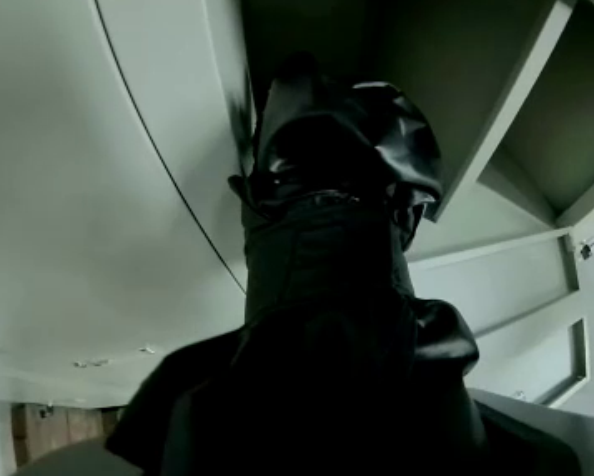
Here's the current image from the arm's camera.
What's the distance to the spot at [564, 370] from the camera position? I need it in centimetres.
Answer: Roughly 20.4 cm.
I'd like the distance from the camera to the spot at [143, 178]. I need it in centimetres.
Answer: Approximately 10.9 cm.
Depth check: which is nearer the camera, the spot at [127, 252] or the spot at [539, 248]?
Answer: Closer: the spot at [127, 252]
